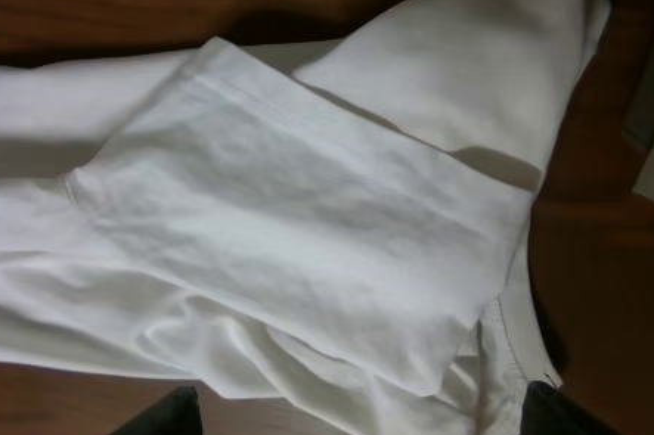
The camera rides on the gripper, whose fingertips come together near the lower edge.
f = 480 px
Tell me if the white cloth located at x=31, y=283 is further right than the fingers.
No.
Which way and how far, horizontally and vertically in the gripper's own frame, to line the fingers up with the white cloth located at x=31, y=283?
Left by 17.6 cm and down by 5.3 cm.
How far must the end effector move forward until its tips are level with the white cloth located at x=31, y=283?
15.1 cm.
